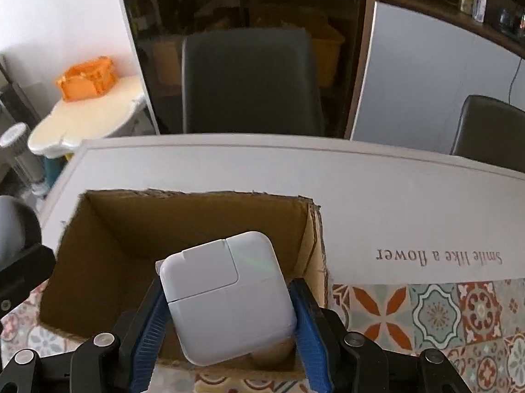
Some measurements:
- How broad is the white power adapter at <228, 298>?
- About 1.7 inches
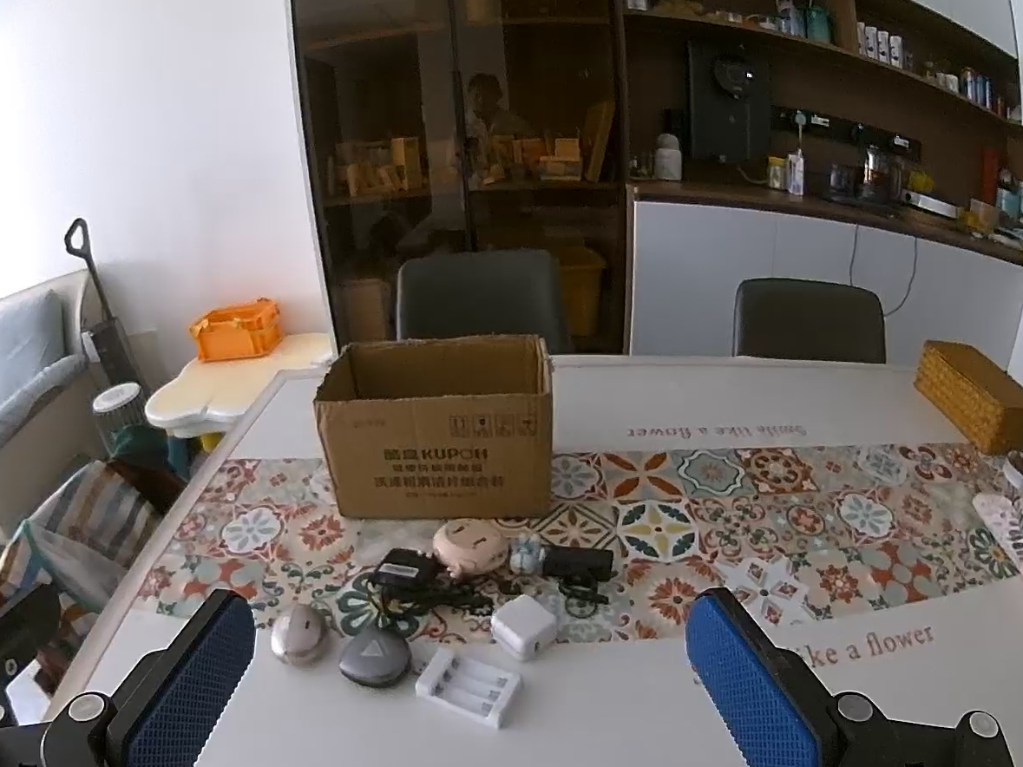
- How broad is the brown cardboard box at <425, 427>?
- About 8.9 inches
